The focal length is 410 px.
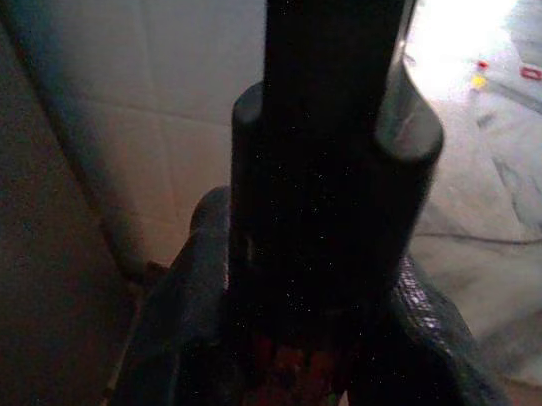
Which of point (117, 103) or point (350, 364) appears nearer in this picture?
point (350, 364)

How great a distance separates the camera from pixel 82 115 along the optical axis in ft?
1.71

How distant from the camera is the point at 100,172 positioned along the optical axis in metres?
0.60

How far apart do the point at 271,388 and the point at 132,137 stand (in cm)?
50.6

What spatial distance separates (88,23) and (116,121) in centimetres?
13.1

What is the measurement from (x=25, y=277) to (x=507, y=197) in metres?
1.13

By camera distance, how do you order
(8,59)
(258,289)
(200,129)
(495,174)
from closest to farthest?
(258,289), (8,59), (200,129), (495,174)

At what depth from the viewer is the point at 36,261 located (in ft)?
1.55

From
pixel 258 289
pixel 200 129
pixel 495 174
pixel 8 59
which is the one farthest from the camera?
pixel 495 174

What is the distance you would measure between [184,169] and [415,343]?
0.51 m

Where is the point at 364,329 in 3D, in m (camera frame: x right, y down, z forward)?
(0.014, 0.019, 0.064)

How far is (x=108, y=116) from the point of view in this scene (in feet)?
1.68

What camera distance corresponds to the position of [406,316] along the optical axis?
0.202ft

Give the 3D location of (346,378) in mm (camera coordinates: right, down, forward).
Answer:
(13, 30, 72)

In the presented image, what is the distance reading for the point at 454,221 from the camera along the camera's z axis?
1050 millimetres

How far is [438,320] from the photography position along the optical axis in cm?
6.1

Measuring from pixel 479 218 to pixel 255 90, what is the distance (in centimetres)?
113.5

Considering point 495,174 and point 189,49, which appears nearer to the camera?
point 189,49

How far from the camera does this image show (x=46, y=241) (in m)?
0.48

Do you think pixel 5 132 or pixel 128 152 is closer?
pixel 5 132

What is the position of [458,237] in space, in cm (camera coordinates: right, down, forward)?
(45.6, 8.4, 101.8)

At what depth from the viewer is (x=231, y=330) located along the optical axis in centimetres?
6.1

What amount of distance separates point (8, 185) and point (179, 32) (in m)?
0.23
